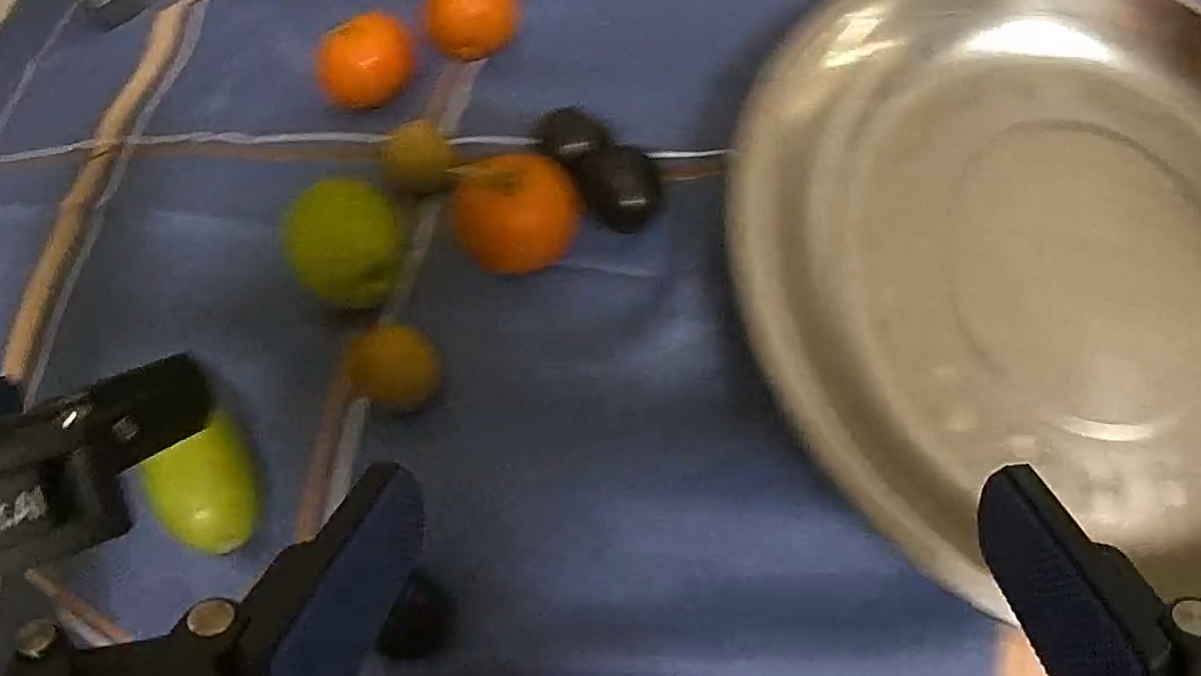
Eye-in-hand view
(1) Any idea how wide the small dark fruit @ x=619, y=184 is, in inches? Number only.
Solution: 0.9
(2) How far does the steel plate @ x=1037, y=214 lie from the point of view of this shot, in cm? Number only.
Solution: 20.6
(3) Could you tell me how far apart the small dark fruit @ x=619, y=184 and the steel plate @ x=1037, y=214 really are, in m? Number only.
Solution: 0.133
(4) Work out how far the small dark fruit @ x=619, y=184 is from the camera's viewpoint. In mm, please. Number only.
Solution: 203
